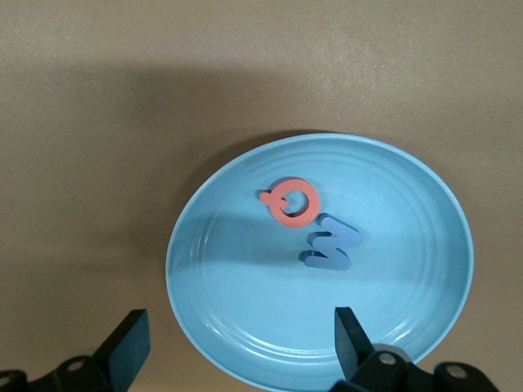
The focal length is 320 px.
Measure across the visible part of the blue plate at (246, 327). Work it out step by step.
True span ≈ 19.3 cm
Edge pixels: (171, 307), (464, 214)
Span in pixels = √((464 - 171)² + (307 - 214)²) = 307 px
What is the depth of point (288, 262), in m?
0.22
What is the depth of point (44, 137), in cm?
20.0
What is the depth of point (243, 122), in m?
0.19
